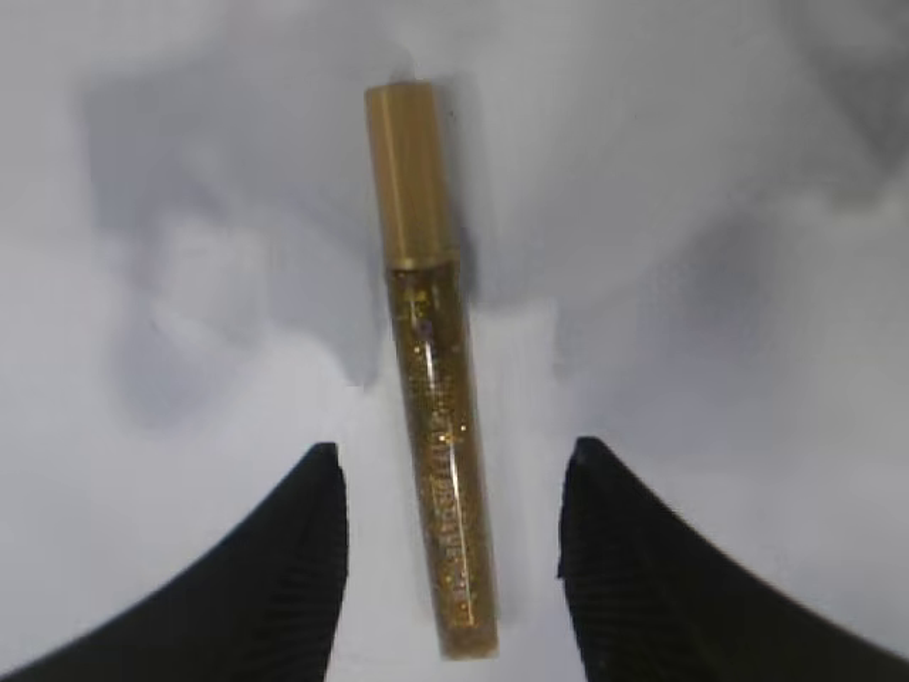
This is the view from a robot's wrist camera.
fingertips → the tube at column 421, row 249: 3.9 cm
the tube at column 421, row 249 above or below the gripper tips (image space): above
